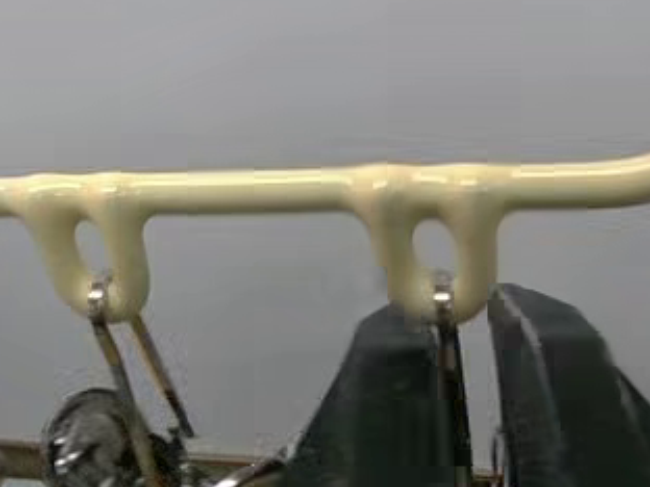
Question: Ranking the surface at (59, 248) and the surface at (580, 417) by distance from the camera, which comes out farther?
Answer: The surface at (59, 248)

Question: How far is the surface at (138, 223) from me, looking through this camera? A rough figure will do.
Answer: Roughly 107 mm

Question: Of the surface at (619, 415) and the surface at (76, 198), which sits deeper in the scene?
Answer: The surface at (76, 198)

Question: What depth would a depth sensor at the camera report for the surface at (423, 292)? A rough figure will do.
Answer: Roughly 92 mm

